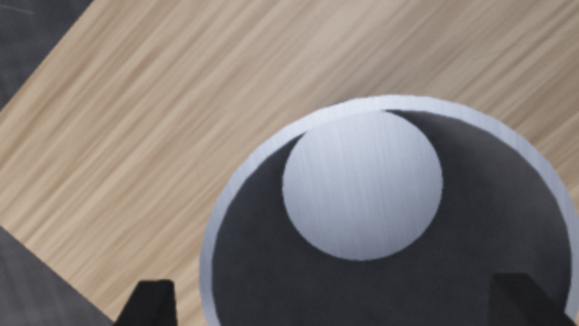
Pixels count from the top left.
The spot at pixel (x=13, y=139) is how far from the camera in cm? 21.8
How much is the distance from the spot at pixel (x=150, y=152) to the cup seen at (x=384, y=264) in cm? 9.7
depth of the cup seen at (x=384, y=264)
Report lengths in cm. 21.6
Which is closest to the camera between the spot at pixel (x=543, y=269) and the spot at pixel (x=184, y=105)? spot at pixel (x=543, y=269)
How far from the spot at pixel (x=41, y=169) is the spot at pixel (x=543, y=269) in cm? 17.6
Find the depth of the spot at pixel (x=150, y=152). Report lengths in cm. 21.7
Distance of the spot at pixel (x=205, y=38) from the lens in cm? 20.5
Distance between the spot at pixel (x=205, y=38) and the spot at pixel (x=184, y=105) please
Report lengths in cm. 2.5
